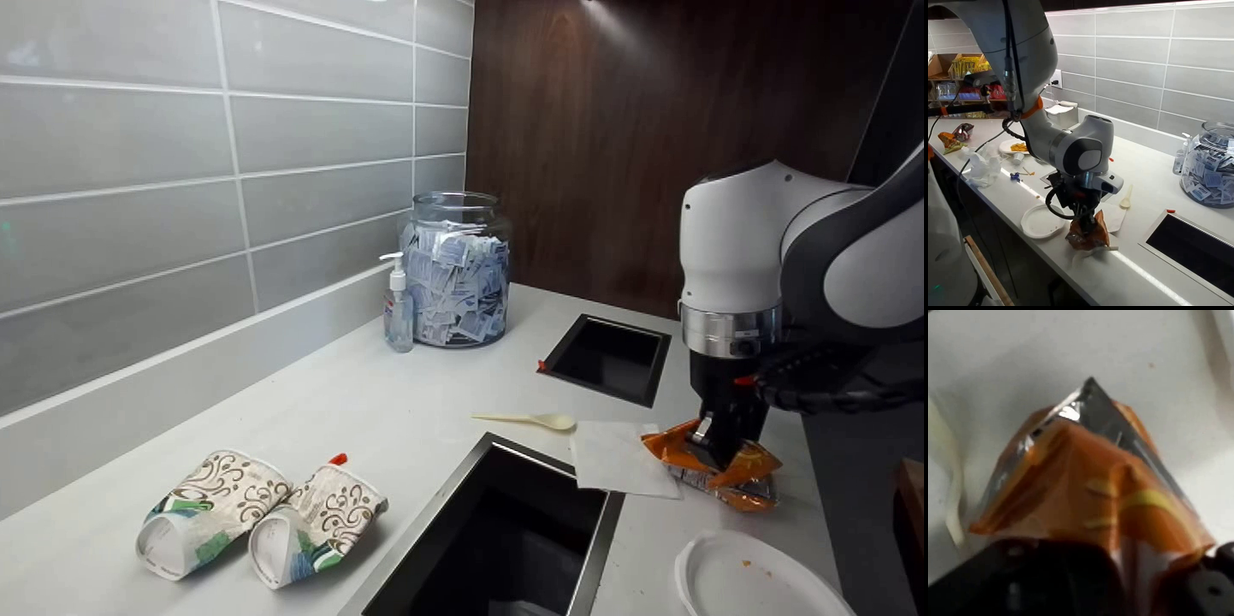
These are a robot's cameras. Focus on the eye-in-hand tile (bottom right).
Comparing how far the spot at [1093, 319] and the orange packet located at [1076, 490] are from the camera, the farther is the spot at [1093, 319].
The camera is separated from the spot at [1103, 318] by 17.9 centimeters.
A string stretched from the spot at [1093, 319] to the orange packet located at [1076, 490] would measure 8.5 centimeters.
